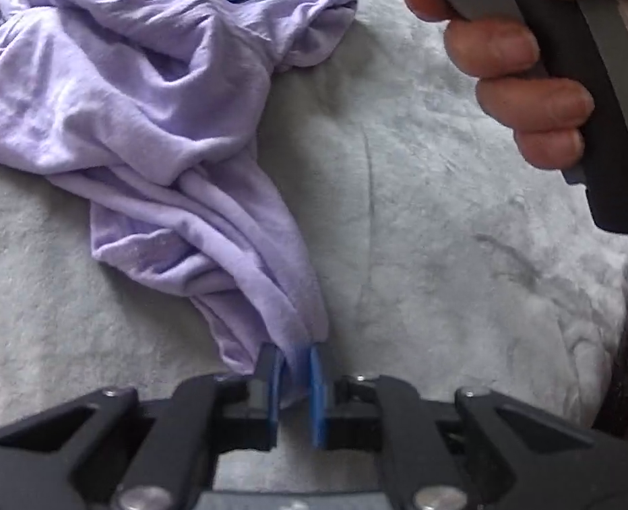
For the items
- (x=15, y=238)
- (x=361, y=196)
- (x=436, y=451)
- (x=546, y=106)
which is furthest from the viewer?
(x=361, y=196)

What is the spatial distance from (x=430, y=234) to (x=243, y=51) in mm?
123

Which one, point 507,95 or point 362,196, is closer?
point 507,95

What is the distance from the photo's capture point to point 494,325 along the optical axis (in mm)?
223

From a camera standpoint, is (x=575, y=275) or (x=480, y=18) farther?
(x=575, y=275)

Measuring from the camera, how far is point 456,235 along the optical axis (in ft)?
0.809

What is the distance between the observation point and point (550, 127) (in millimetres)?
144

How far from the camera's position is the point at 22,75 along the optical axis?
176 millimetres

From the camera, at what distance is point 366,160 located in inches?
9.98

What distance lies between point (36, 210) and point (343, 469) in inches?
5.92

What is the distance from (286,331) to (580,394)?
162 millimetres

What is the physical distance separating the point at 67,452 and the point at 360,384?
0.061 meters

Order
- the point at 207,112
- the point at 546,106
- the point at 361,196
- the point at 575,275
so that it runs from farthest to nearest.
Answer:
the point at 575,275, the point at 361,196, the point at 207,112, the point at 546,106

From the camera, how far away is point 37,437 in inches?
2.86

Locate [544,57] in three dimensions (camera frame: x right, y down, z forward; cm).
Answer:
(7.3, -6.1, 13.8)

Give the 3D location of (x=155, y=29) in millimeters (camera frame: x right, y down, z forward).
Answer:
(-71, -102, 204)

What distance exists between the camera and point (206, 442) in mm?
77

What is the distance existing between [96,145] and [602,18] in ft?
0.584

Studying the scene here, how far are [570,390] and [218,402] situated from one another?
0.641 feet

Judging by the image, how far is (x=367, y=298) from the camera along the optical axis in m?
0.207

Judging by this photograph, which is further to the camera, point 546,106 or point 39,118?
point 39,118

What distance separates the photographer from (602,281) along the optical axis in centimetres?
27.0

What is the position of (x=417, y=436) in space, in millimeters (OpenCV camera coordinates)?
(17, 30, 78)
